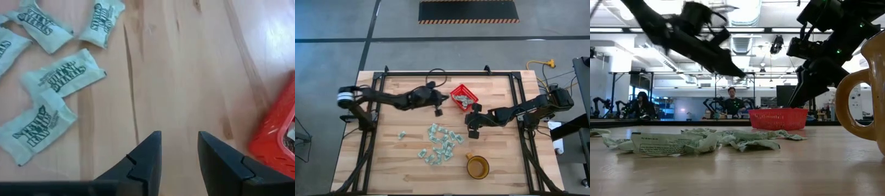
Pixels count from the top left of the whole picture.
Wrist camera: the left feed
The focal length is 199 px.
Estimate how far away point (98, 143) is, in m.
0.153
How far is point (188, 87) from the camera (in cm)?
18.5
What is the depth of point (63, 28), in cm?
17.0
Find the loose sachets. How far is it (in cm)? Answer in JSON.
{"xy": [63, 74], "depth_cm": 15.7}
